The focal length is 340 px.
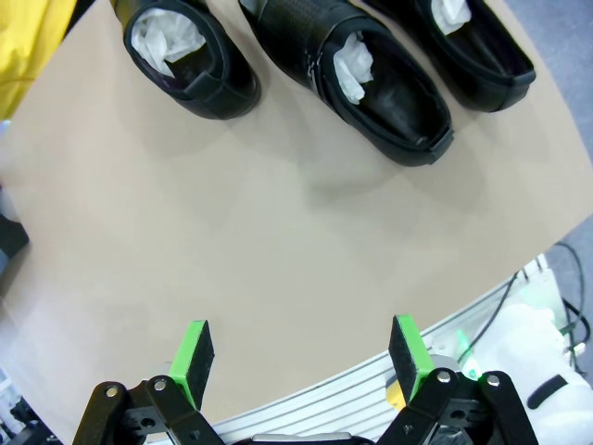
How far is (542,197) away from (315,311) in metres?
0.293

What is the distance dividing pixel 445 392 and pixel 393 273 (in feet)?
0.909

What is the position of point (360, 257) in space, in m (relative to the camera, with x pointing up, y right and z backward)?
(-0.030, 0.069, -0.353)

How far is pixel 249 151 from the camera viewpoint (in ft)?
1.130

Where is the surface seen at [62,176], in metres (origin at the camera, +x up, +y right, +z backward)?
(0.074, -0.330, -0.392)

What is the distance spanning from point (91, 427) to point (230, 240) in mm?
308

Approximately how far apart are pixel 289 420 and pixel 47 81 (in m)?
0.731

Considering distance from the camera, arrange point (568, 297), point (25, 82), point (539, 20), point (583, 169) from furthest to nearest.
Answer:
point (539, 20) > point (568, 297) > point (25, 82) > point (583, 169)

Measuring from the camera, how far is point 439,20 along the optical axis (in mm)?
213

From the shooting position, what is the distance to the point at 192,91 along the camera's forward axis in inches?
9.26

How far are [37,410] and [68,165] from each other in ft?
2.210

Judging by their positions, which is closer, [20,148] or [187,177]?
[187,177]

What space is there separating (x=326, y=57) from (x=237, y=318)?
305mm

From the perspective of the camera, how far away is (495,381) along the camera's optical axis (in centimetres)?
8.2

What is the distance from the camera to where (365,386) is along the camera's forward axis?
0.549m

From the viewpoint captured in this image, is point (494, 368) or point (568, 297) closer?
point (494, 368)

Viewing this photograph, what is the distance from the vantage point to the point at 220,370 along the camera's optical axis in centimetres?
42.2

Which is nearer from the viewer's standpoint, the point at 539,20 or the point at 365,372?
the point at 365,372

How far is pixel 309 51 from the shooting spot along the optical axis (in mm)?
240

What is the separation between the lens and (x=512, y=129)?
0.293m

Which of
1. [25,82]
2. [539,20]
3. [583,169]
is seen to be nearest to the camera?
[583,169]

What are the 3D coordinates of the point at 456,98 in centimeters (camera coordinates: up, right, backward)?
(13.1, 16.2, -29.7)

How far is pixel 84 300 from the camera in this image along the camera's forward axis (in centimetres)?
43.8
